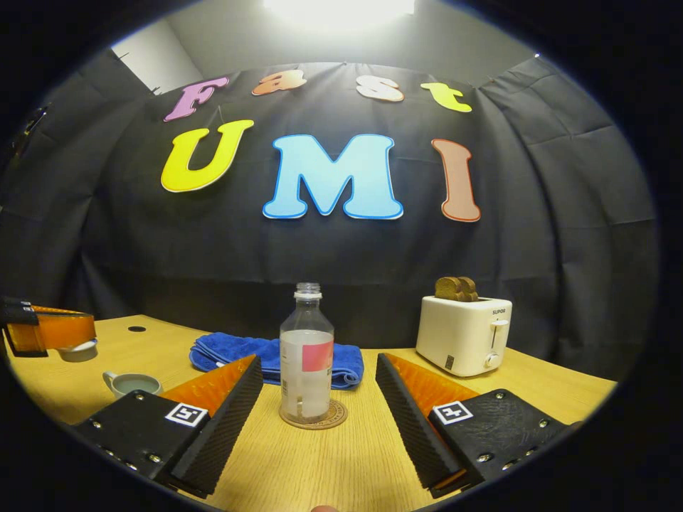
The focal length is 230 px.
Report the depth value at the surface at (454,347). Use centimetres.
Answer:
34.2
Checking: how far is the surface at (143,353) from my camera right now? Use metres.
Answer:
0.291
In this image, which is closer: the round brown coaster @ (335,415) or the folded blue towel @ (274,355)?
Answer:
round brown coaster
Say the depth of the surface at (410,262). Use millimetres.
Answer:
542
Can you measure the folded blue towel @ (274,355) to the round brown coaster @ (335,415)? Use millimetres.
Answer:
186
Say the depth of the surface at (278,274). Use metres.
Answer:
0.532
